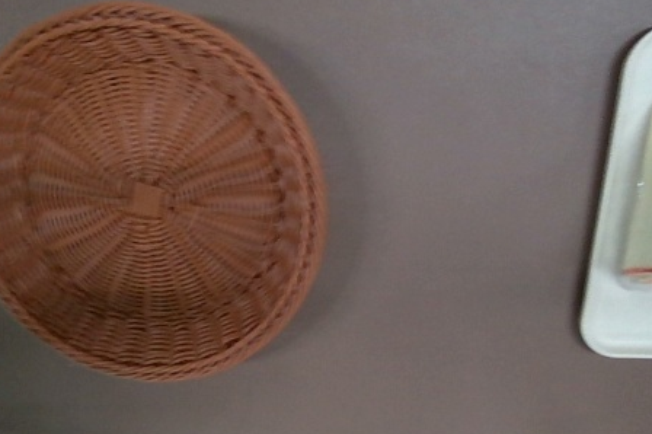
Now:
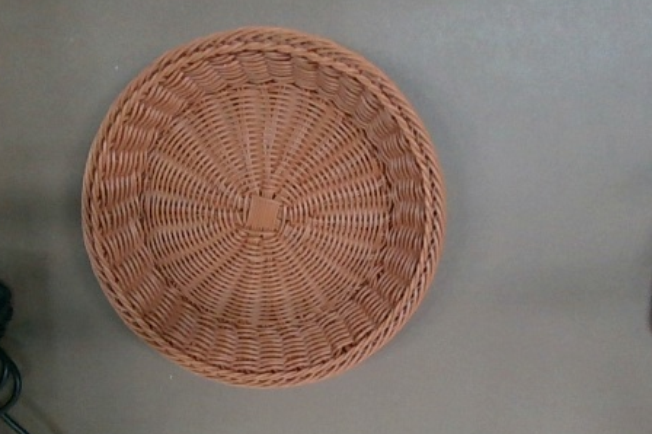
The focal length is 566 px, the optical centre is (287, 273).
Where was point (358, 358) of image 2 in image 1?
[243, 354]
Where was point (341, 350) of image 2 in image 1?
[226, 344]
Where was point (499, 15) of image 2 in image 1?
out of view
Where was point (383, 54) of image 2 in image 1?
[270, 31]
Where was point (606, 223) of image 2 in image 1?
[519, 218]
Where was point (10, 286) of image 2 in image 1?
out of view
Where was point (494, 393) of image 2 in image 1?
[403, 396]
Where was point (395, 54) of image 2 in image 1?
[282, 31]
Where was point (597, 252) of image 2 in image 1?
[510, 249]
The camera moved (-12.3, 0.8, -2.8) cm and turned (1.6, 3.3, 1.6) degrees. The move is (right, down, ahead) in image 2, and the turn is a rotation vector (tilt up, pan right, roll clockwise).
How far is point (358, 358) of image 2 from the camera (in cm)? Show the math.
Same point in image 1: (243, 354)
Lens distortion: small
With the camera's turn undone = (243, 354) rotated by (-1.6, -3.3, -1.6) degrees = (212, 372)
Parallax in x = 212 - 358 = -146 px
Pixels from centre = 212 - 287 = -75 px
Depth = (focal length · move right - pixels from centre · move ahead) / parallax = (566 · (-12.3) - (-75) · (-2.8)) / (-146) = (-6961.8 - 210) / (-146) = -7171.8 / (-146) = 49.1 cm
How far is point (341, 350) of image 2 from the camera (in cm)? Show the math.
Same point in image 1: (226, 344)
Lens distortion: small
With the camera's turn undone = (226, 344) rotated by (-1.6, -3.3, -1.6) degrees = (195, 363)
Parallax in x = 195 - 341 = -146 px
Pixels from centre = 195 - 287 = -92 px
Depth = (focal length · move right - pixels from centre · move ahead) / parallax = (566 · (-12.3) - (-92) · (-2.8)) / (-146) = (-6961.8 - 257.6) / (-146) = -7219.4 / (-146) = 49.4 cm
